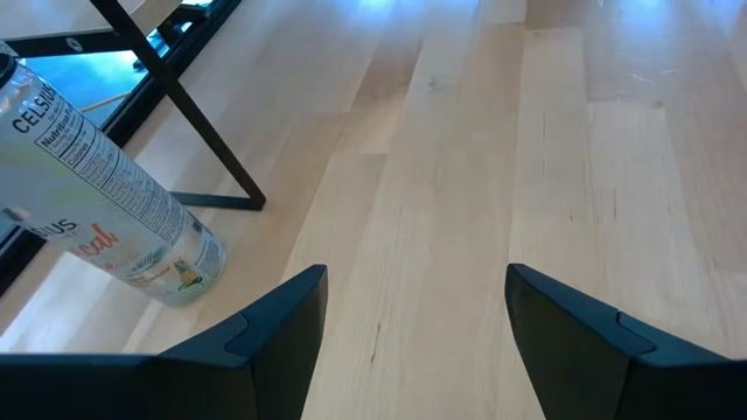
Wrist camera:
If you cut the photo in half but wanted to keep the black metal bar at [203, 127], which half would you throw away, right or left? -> right
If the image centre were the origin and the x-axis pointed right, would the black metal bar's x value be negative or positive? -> negative
